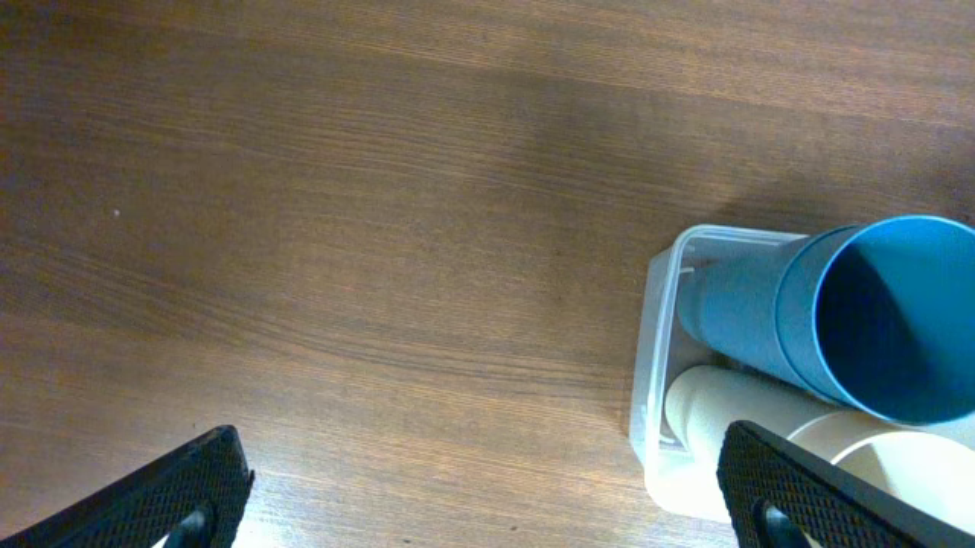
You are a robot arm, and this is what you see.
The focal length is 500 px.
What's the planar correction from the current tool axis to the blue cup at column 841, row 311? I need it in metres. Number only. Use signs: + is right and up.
(0.212, -0.077)
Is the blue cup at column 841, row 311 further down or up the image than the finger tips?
up
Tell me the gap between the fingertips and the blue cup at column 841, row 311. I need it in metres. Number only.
0.292
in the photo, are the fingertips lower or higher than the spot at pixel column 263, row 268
lower
